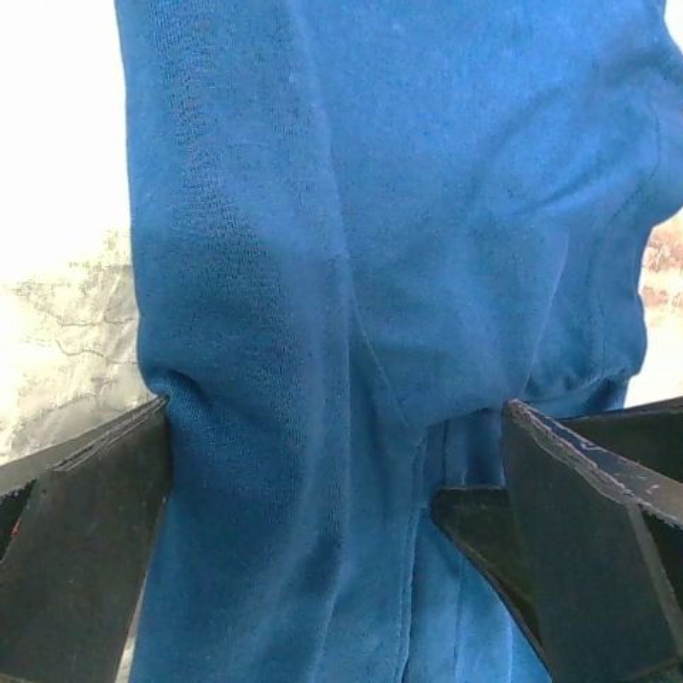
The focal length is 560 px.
The off-center distance of the cloth at (399, 199) from the gripper centerline is 0.017 m right.
Moving straight along its axis, the tool tip reaches the level of the cloth at (399, 199) after 0.061 m.
